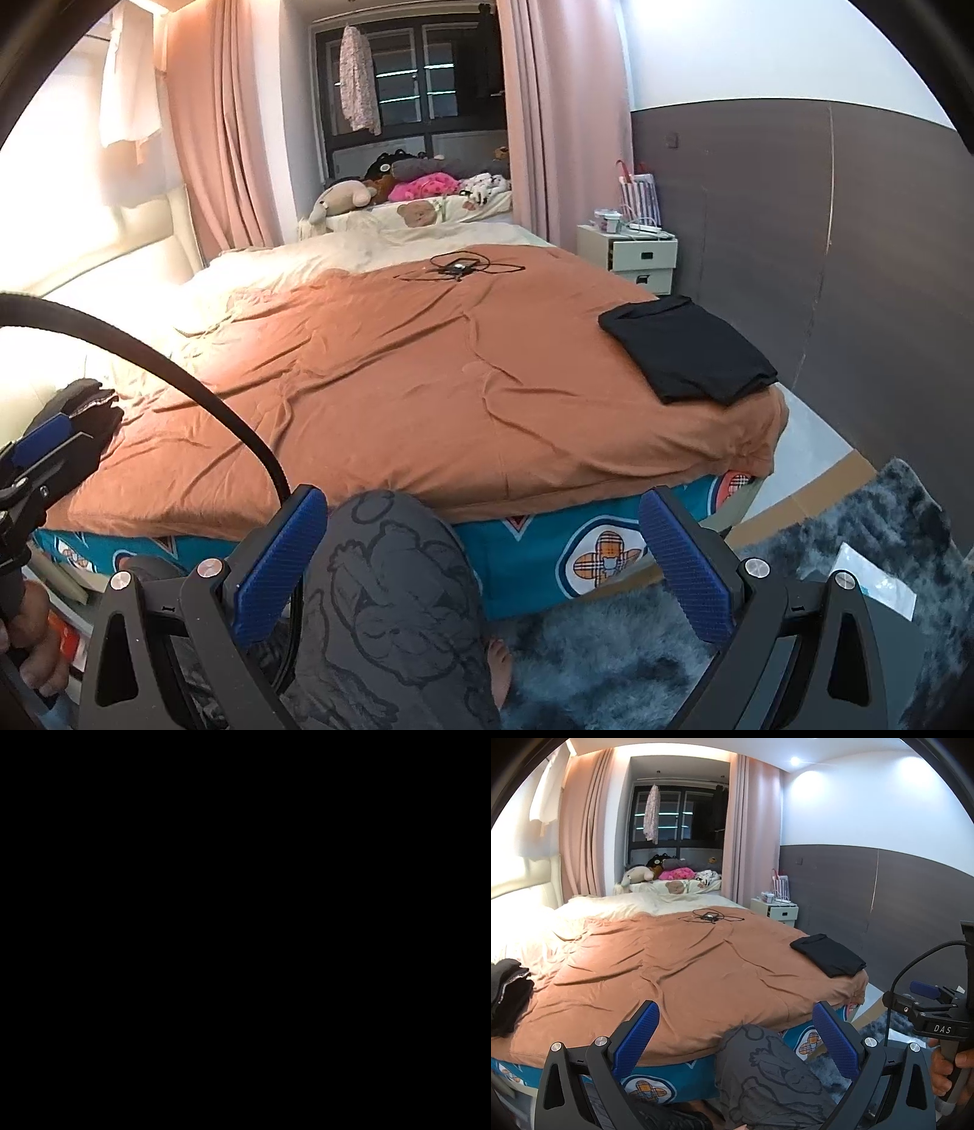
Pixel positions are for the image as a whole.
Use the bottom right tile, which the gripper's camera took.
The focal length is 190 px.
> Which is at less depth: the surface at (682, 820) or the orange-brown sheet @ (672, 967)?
The orange-brown sheet @ (672, 967).
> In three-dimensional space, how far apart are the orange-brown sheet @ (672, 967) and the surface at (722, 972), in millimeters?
163 millimeters.
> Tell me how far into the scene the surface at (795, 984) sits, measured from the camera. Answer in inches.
20.9 inches.
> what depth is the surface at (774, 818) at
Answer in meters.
1.737 meters.
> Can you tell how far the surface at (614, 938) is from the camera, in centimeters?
75.9 centimeters.
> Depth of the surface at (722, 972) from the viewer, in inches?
22.7 inches.
